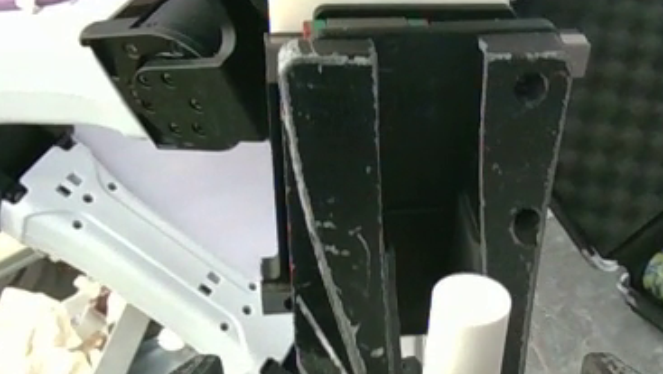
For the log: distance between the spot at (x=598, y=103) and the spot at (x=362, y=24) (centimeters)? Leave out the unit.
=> 44.4
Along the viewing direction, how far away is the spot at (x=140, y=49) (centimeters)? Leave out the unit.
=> 31.3
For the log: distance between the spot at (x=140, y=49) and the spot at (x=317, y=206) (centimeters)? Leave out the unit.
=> 15.8
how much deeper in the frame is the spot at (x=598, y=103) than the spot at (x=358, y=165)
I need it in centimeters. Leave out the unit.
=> 40.4
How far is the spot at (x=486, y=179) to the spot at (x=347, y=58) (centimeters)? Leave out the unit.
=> 4.2
